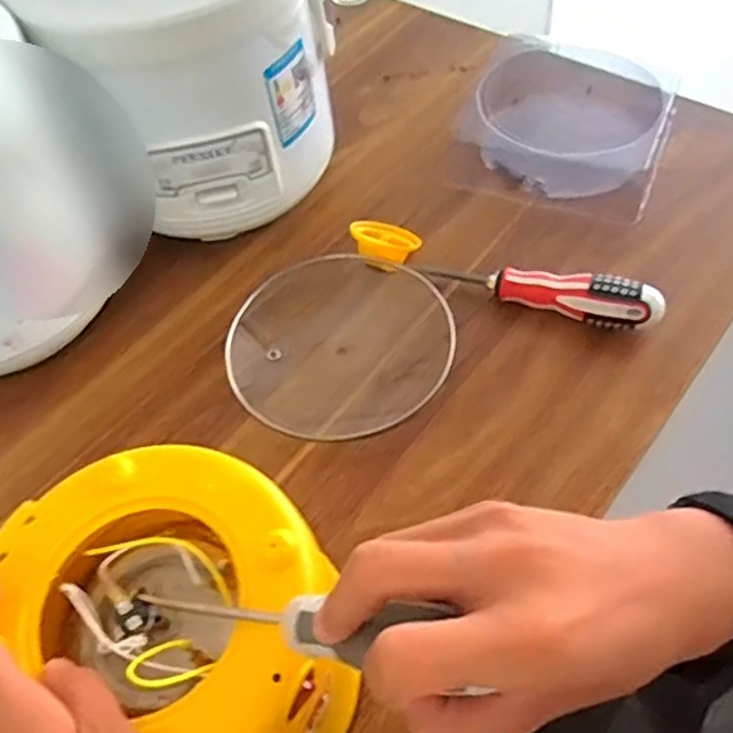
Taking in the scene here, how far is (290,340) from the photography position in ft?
1.698

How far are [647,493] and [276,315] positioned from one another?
1257 mm

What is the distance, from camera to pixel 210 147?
1.632ft

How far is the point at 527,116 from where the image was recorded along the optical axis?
25.21 inches

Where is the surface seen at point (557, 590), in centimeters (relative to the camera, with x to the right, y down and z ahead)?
(6.0, 7.0, 22.1)

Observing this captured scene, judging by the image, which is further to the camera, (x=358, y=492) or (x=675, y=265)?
(x=675, y=265)

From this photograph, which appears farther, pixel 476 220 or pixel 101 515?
pixel 476 220

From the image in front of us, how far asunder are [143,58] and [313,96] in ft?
0.450

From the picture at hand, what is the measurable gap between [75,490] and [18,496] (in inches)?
6.98

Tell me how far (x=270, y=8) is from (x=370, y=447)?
30.2 centimetres

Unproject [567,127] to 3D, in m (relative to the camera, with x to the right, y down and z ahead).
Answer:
(0.185, -0.219, 0.640)

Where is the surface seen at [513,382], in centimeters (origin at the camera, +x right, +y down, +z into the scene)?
(10.4, 1.1, 49.5)

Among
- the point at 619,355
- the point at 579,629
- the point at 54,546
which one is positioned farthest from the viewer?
the point at 619,355

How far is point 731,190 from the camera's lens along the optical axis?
0.584 metres

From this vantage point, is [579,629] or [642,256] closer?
[579,629]

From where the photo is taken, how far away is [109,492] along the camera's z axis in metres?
0.334

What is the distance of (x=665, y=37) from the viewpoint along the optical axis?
1.168m

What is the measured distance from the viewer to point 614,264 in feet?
1.782

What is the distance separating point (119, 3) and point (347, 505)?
1.180ft

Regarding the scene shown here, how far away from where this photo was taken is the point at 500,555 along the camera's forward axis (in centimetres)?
22.4

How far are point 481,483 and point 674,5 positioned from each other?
39.71 inches

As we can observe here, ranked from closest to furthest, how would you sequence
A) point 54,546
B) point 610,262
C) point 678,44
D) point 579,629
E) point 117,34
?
point 579,629 → point 54,546 → point 117,34 → point 610,262 → point 678,44

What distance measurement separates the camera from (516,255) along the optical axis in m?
0.565
